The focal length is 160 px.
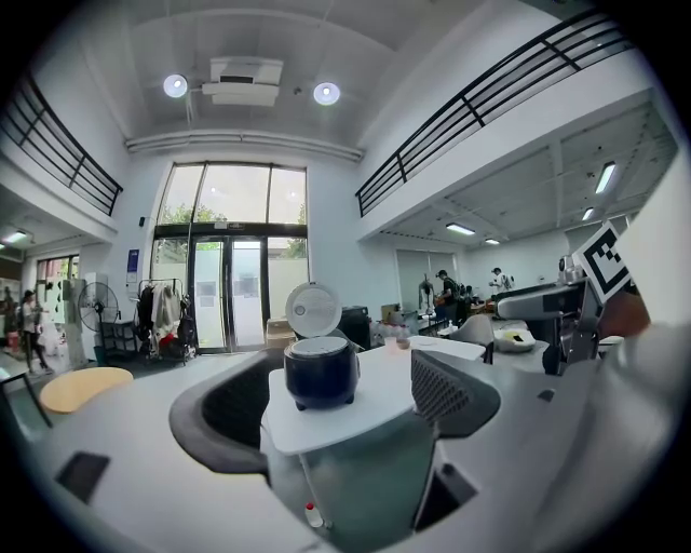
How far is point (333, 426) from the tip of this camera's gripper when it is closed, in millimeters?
538

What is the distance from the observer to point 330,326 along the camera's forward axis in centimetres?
78.9

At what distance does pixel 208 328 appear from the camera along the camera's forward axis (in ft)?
9.228

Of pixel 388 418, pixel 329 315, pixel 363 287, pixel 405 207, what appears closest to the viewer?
pixel 388 418

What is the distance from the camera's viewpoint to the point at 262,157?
3.398 meters

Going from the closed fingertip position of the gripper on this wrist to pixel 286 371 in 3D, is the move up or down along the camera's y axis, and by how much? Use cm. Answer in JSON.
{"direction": "down", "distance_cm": 29.5}

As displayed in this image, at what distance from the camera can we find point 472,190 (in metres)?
2.297

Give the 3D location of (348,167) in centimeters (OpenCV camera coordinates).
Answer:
(14.4, -314.4, 436.0)

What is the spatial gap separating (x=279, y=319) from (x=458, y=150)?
13.531 ft

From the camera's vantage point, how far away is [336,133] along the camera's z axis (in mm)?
3556

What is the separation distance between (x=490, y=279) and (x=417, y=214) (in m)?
4.817

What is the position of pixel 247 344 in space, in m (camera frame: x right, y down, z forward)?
(-2.067, 1.510, 3.121)

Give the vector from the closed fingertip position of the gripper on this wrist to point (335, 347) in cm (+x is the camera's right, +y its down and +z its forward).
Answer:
(-3.8, 22.2, 48.1)

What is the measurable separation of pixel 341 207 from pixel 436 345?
12.668 ft

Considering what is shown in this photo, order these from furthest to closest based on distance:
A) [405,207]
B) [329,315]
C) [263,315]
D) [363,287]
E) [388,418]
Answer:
[363,287]
[263,315]
[405,207]
[329,315]
[388,418]

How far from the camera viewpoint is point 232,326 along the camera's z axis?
302.1 cm

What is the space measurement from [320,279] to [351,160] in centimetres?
359.1

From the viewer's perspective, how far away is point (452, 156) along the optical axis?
1.672 meters

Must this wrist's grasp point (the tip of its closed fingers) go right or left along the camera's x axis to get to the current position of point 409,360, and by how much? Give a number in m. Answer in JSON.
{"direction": "right", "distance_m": 0.387}

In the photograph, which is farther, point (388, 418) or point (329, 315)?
point (329, 315)

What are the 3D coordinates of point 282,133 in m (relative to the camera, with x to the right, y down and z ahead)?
(-1.549, -3.595, 3.284)

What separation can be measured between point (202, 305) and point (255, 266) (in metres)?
1.432

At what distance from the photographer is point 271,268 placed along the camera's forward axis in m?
3.510

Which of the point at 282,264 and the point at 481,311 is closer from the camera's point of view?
the point at 282,264

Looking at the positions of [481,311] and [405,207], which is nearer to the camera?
[405,207]

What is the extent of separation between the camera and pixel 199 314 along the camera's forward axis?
2763 millimetres

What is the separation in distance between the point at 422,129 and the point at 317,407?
3795mm
